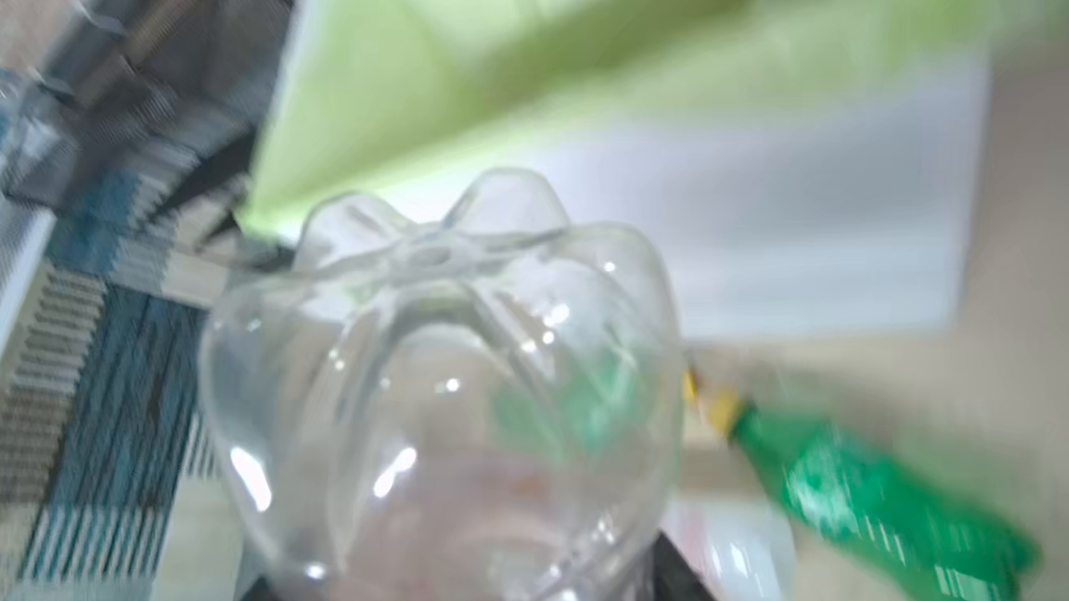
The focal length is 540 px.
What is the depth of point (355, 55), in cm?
32.6
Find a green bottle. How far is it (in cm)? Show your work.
Pixel: (948, 549)
Endpoints: (837, 545), (890, 457)
Span in the image = √((890 − 837)² + (545 − 457)²) = 103 px
True span ≈ 5.4 cm
Depth = focal length × true span / span in the image = 540 × 5.4 / 103 = 28.3 cm
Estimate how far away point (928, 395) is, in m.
0.329
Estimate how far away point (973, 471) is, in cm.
30.7
